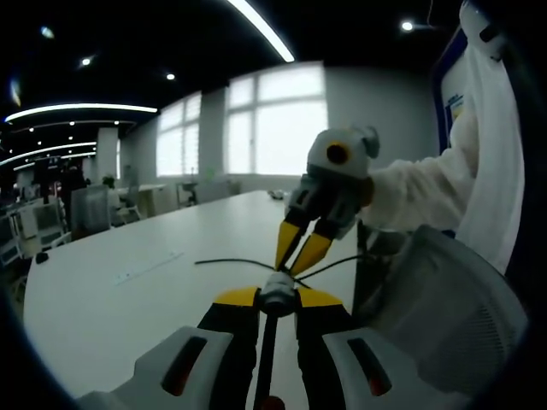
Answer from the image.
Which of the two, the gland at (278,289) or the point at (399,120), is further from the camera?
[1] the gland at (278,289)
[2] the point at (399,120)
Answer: [2] the point at (399,120)
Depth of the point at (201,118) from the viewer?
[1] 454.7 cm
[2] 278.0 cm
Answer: [2] 278.0 cm
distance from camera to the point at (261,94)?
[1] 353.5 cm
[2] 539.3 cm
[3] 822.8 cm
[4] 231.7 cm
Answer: [4] 231.7 cm
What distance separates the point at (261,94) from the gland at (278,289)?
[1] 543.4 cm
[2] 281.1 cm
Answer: [2] 281.1 cm
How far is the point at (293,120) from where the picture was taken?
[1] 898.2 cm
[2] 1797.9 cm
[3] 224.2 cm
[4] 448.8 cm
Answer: [3] 224.2 cm
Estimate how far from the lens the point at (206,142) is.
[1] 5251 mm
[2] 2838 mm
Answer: [2] 2838 mm
